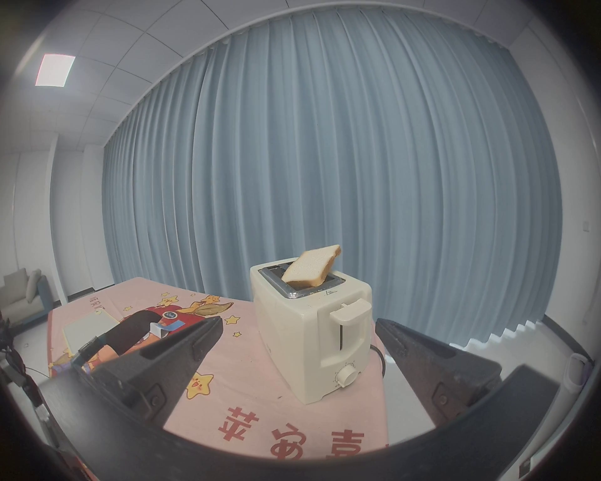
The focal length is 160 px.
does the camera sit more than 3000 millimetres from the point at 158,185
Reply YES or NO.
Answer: NO
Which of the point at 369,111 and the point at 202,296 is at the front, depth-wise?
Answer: The point at 202,296
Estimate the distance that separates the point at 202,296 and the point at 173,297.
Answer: 123 millimetres
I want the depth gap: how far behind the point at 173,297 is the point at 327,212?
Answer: 345 millimetres
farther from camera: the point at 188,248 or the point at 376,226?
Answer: The point at 188,248
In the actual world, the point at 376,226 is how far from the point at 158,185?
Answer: 1810 millimetres
